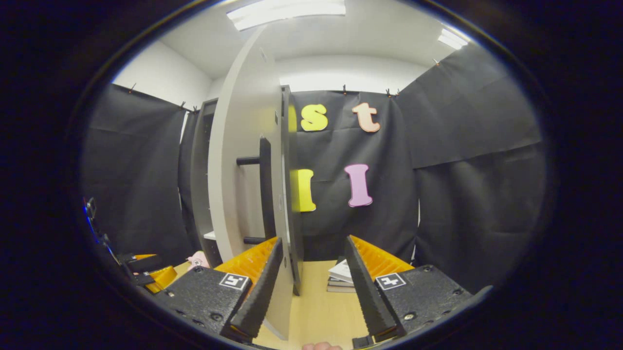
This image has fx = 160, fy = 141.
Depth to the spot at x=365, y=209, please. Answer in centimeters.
About 92.4 cm.

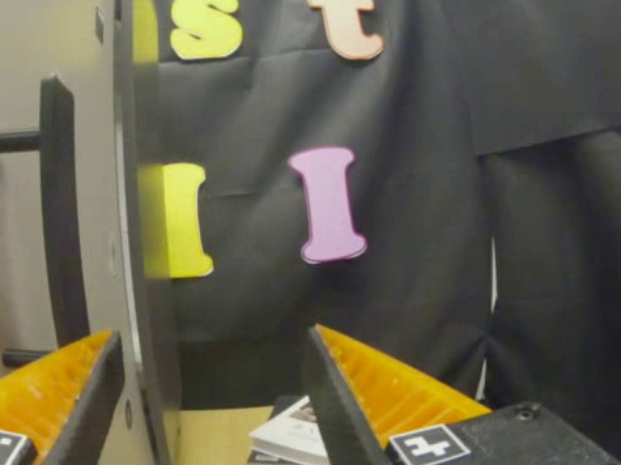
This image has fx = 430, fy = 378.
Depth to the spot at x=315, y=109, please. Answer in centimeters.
About 98.5 cm.

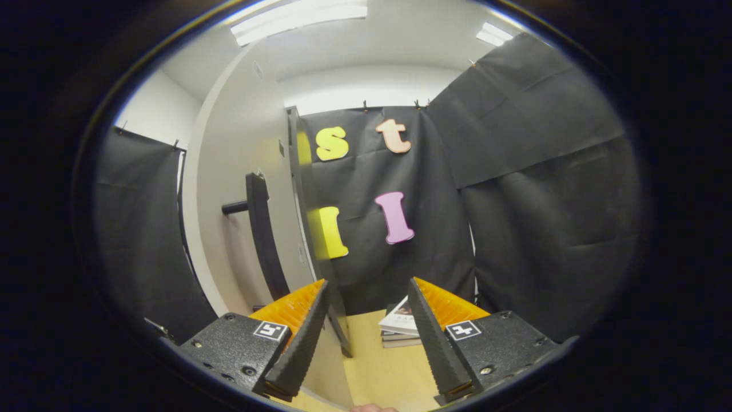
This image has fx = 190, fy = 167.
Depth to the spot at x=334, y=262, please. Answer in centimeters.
About 89.7 cm.

